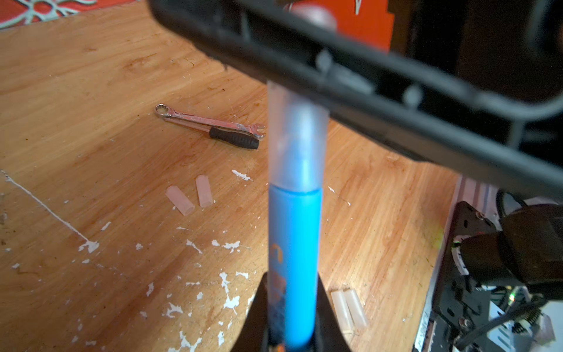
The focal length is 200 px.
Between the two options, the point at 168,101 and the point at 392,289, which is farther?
the point at 168,101

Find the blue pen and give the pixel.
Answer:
[294,243]

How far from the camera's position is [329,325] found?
6.7 cm

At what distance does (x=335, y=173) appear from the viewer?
0.326m

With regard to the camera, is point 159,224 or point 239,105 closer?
point 159,224

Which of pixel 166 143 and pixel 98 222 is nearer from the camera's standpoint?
pixel 98 222

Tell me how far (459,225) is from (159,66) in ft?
1.865

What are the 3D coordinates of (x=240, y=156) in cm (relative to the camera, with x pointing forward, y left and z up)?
(29.8, 6.9, 1.8)

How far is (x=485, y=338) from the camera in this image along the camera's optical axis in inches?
10.15

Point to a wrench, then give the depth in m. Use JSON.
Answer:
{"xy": [210, 123], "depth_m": 0.309}

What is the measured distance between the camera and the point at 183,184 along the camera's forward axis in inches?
10.26

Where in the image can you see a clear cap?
(297,137)

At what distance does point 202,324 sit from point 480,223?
0.452 metres

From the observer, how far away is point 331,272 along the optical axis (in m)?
0.253

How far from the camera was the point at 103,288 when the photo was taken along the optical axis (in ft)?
0.644

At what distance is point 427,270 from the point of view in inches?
11.25

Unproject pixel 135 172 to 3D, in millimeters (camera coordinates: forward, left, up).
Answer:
(253, 193, -5)

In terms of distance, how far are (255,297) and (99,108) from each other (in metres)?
0.350

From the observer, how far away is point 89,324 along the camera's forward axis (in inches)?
7.21

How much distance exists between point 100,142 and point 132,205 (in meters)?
0.099
